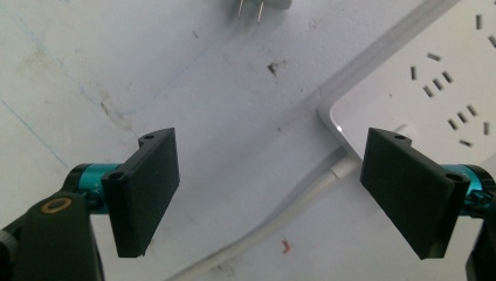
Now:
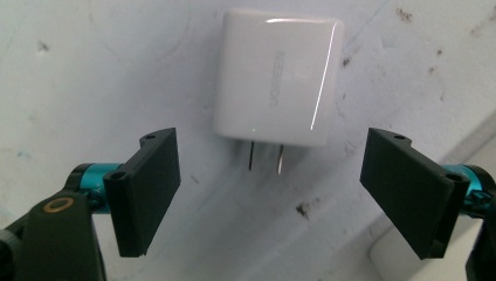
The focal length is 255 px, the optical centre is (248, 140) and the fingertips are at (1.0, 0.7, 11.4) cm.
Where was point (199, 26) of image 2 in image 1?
out of view
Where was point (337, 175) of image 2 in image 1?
[301, 43]
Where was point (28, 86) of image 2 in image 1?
out of view
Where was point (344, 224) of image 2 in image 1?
[302, 83]
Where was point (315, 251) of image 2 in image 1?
[278, 103]
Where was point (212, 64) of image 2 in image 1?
out of view
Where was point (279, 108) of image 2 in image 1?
out of view
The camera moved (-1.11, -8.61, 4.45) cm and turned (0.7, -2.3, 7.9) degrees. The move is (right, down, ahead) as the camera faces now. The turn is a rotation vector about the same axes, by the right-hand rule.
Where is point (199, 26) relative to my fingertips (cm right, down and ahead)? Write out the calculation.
Same point in image 1: out of view, so can't triangulate
Estimated depth ~ 12.0 cm
Right of the camera = (x - centre x) * depth / focal length = (199 - 248) * 12.0 / 255 = -2.3 cm
Down from the camera = (y - centre y) * depth / focal length = (26 - 140) * 12.0 / 255 = -5.4 cm
Offset = (right, down, depth) - fingertips = (-2.3, -5.4, 12.0) - (1.0, 0.7, 11.4) = (-3.3, -6.1, 0.6) cm
Between the fingers? no
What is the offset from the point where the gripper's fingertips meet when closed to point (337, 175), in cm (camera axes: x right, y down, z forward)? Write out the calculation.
Same point in image 1: (301, 43)
Lens distortion: small
Without the rotation = (301, 43) rotated by (-0.7, 2.3, -7.9) degrees = (298, 39)
Shift in y = 39 - 175 = -136 px
Pixels from centre = 39 - 140 = -101 px
Depth = (focal length * move down - pixels from centre * move ahead) / shift = (255 * (-8.61) - (-101) * 4.45) / (-136) = (-2195.55 - (-449.45)) / (-136) = -1746.1 / (-136) = 12.8 cm
Right of the camera = (x - centre x) * depth / focal length = (337 - 248) * 12.8 / 255 = 4.5 cm
Down from the camera = (y - centre y) * depth / focal length = (175 - 140) * 12.8 / 255 = 1.8 cm
Offset = (right, down, depth) - fingertips = (4.5, 1.8, 12.8) - (1.0, 0.7, 11.4) = (3.5, 1.1, 1.4) cm
Between the fingers? maybe
